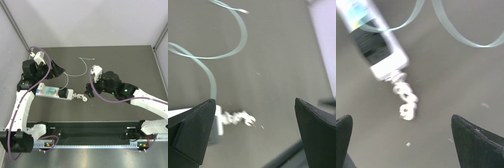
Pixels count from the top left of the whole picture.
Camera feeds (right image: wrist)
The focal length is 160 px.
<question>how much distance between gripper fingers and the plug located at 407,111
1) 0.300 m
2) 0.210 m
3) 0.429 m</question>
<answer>2)</answer>
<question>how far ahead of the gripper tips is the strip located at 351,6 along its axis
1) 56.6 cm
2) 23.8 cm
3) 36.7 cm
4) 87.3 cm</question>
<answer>3)</answer>
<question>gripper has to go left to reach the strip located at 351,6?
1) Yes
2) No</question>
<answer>1)</answer>
